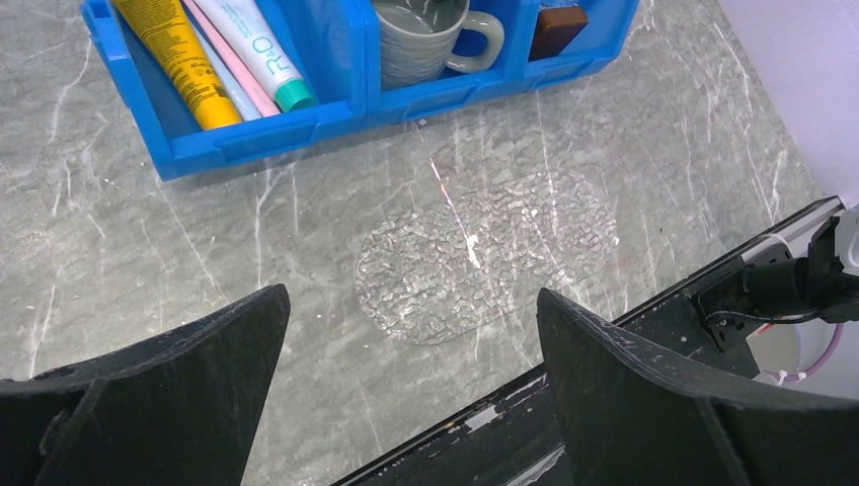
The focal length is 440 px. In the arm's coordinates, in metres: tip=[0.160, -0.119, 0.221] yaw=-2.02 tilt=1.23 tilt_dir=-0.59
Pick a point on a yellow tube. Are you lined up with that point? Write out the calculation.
Yellow tube: pixel (165, 29)
Going straight down, the gripper lands at: (318, 346)
Offset right in the picture ≈ -0.140 m
Offset up in the picture ≈ 0.231 m
Picture right, in the arm's axes = (cos(yaw), sin(yaw)) = (cos(-2.02), sin(-2.02)) = (-0.434, -0.901)
Picture up, in the arm's axes = (-sin(yaw), cos(yaw)) = (0.901, -0.434)
Move = offset right × picture right + offset up × picture up = -0.140 × (-0.434, -0.901) + 0.231 × (0.901, -0.434) = (0.269, 0.026) m
New position = tip + move = (0.160, -0.119) + (0.269, 0.026) = (0.429, -0.093) m
Distance to move = √(0.269² + 0.026²) = 0.270 m
Lined up (within 0.02 m)? 0.270 ≥ 0.02, so no
